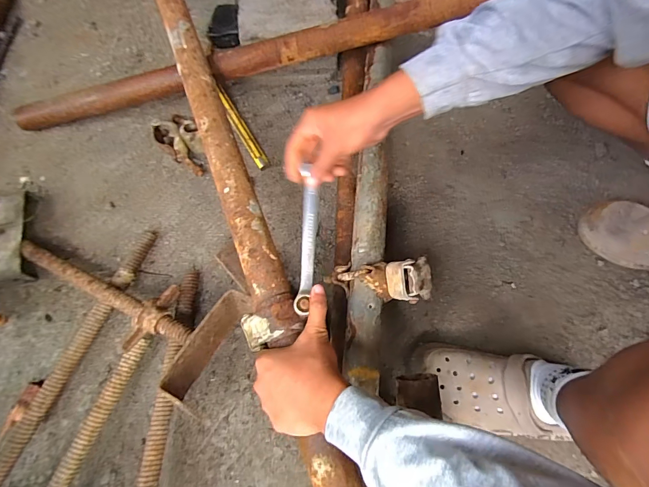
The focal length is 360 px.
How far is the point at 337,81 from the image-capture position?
0.741 meters

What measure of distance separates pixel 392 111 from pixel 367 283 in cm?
21.2

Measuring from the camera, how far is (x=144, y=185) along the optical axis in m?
0.674

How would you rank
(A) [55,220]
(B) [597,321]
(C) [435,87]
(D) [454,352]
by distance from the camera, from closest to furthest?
(C) [435,87] → (D) [454,352] → (B) [597,321] → (A) [55,220]

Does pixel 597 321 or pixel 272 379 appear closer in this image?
pixel 272 379

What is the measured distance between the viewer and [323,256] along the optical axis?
62.6 centimetres

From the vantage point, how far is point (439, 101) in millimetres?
374

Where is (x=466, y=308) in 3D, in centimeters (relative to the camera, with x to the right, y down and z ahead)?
(23.6, 10.8, 59.1)

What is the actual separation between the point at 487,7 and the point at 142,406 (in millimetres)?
683

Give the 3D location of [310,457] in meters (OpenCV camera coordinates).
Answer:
(-0.015, 0.222, 0.369)

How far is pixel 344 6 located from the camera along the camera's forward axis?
73.7 cm

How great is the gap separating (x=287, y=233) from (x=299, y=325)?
0.257 metres

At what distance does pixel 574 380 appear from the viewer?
0.391 meters

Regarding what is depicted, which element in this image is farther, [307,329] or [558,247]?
[558,247]

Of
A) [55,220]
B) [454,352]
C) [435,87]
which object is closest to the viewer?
[435,87]

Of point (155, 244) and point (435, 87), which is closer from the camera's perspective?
point (435, 87)

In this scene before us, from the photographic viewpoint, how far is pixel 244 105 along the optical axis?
2.392 ft

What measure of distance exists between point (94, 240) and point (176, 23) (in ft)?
1.316

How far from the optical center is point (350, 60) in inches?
26.89

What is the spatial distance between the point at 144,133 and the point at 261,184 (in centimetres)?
27.0

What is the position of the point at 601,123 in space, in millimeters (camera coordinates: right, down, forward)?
(363, -157, 465)

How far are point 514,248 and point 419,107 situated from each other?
36.6 centimetres

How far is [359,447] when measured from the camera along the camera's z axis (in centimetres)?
29.6
